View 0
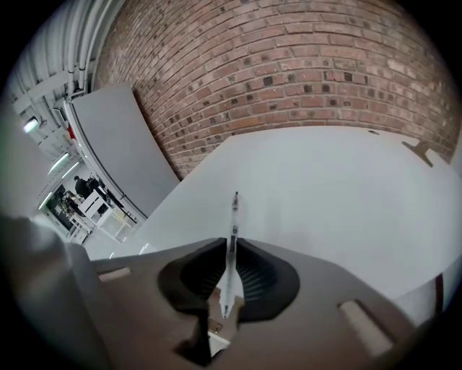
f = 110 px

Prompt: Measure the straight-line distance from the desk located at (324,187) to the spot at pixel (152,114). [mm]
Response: 1234 mm

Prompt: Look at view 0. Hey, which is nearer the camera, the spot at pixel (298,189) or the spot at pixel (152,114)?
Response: the spot at pixel (298,189)

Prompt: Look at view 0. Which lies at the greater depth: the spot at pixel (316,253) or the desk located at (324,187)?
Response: the desk located at (324,187)

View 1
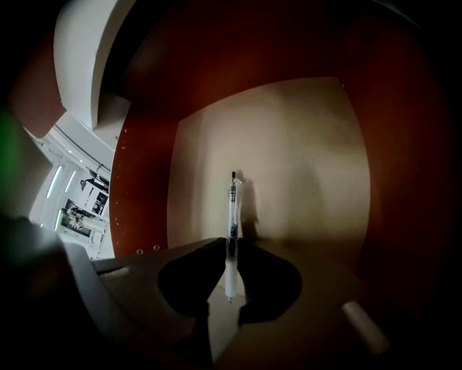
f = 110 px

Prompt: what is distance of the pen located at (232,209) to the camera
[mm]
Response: 120 mm

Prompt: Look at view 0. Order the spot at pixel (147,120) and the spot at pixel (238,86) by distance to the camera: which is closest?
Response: the spot at pixel (238,86)

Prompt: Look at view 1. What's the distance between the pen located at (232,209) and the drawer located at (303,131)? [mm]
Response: 113 mm

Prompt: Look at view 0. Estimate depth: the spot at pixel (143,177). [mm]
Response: 787 mm

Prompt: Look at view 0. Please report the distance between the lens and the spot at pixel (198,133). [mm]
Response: 734 mm

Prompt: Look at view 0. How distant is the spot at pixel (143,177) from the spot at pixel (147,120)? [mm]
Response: 562 mm

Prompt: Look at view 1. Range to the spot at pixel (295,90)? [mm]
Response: 98 mm

